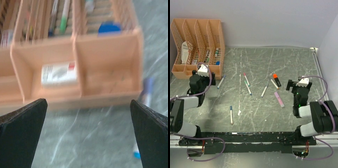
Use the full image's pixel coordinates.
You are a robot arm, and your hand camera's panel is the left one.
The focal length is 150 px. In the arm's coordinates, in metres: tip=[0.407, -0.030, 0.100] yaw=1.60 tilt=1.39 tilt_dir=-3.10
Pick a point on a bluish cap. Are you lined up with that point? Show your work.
Bluish cap: at (147, 88)
Spot straight below the gripper: (95, 125)
Offset right in the image ~ 0.084 m
Offset up in the image ~ 0.056 m
Image right, in the arm's axes = (cos(yaw), sin(yaw)) = (cos(1.60), sin(1.60)) = (-0.029, 1.000)
Image up, in the arm's axes = (-sin(yaw), cos(yaw)) = (-1.000, -0.029)
Move = offset right * image right + offset up * image up = 0.084 * (-0.029, 1.000) + 0.056 * (-1.000, -0.029) = (-0.058, 0.082) m
Goal = tip + move = (0.407, -0.030) + (-0.058, 0.082) = (0.349, 0.052) m
Distance to move = sqrt((-0.058)**2 + 0.082**2) = 0.100 m
Lined up (within 0.02 m)? 0.100 >= 0.02, so no
